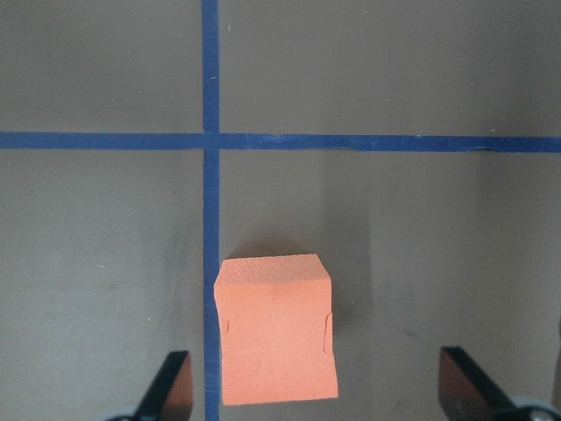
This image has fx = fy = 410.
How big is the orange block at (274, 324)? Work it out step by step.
Actual span ≈ 8.0 cm
Endpoints: (270, 257), (279, 401)
Span in pixels = √((279 - 270)² + (401 - 257)²) = 144 px
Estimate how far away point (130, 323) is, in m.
0.258
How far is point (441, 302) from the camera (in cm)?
26.5
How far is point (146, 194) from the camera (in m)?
0.250
